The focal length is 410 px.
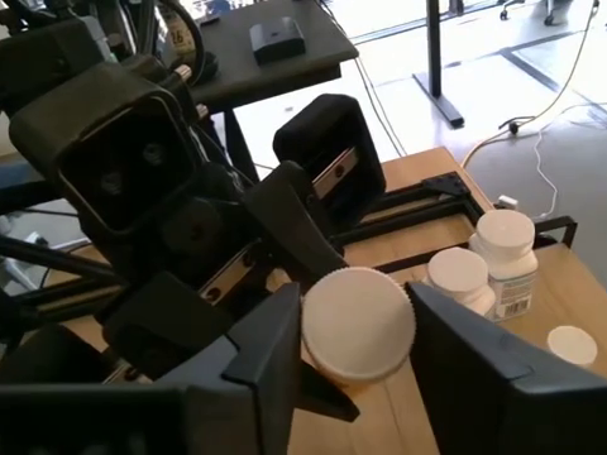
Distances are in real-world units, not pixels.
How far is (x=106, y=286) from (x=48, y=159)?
1.982 ft

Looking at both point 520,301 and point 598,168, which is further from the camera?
point 598,168

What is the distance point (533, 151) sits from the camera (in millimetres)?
2000

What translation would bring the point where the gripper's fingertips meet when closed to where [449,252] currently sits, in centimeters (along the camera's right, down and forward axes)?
(8.9, -0.1, 17.7)

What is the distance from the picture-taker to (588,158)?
1.873m

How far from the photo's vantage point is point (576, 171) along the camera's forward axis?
1.833 metres

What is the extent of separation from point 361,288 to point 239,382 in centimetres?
4.5

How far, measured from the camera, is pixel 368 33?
3.433m

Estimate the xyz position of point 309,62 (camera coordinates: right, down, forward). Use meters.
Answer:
(0.013, -0.346, 0.857)

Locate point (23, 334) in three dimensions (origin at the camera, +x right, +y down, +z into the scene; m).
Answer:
(-0.442, 0.169, 0.658)

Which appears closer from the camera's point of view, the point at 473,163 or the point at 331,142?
the point at 331,142

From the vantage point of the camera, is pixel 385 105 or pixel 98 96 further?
pixel 385 105

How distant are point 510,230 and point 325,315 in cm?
24.7

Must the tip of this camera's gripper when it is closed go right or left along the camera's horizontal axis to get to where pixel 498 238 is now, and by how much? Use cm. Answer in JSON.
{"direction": "right", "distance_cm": 12.7}

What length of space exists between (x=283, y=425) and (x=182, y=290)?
7.6 cm

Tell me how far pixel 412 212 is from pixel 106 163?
54.9 cm

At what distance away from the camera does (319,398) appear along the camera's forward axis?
13.0cm

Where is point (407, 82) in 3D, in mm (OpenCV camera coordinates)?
(716, -989, 2764)

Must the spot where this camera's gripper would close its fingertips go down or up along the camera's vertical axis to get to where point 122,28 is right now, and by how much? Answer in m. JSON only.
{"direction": "up", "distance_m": 0.108}

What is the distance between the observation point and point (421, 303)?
9.0 cm

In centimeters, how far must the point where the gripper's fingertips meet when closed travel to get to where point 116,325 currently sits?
8.0

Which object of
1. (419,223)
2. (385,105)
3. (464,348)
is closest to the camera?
(464,348)

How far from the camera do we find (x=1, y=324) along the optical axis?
63.6cm

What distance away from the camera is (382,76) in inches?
114.74

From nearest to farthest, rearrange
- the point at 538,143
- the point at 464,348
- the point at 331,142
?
the point at 464,348
the point at 331,142
the point at 538,143

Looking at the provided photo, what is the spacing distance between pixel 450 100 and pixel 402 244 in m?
2.190

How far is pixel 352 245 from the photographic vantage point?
63.5cm
